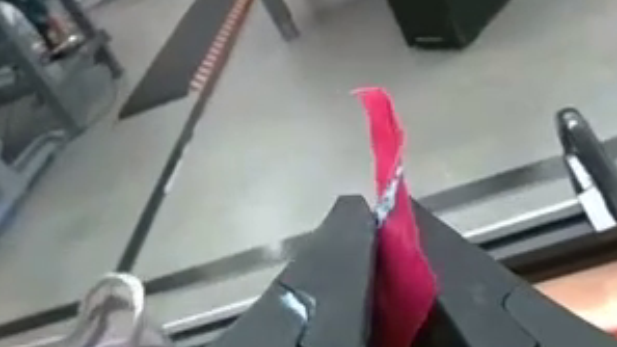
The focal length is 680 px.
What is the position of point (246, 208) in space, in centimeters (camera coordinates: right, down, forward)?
(-19.2, 10.5, 211.3)

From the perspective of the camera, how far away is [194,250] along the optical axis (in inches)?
81.71

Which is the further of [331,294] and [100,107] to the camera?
[100,107]

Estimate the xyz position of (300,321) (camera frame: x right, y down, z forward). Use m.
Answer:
(-0.001, 0.014, 0.067)

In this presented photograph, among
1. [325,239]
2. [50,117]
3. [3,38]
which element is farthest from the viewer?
[50,117]

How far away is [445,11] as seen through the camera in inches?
85.28

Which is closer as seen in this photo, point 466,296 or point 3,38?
point 466,296

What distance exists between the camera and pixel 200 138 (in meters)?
2.66

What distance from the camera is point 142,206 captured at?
7.917 ft

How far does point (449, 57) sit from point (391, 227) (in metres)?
2.25

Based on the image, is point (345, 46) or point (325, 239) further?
point (345, 46)

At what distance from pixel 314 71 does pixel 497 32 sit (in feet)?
2.41

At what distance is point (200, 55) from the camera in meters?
3.36

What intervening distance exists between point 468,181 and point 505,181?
0.10 meters

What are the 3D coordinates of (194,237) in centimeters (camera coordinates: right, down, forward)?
(-35.2, 19.5, 212.6)

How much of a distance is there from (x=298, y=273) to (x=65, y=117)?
3.38 meters

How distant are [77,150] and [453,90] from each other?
1829mm

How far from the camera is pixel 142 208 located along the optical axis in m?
2.40

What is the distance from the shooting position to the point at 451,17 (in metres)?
2.17

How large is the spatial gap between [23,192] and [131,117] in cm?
56.3

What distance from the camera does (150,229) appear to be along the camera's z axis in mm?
2295

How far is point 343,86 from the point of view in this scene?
243.7 centimetres

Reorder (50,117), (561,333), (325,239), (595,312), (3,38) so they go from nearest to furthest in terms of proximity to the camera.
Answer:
1. (561,333)
2. (325,239)
3. (595,312)
4. (3,38)
5. (50,117)
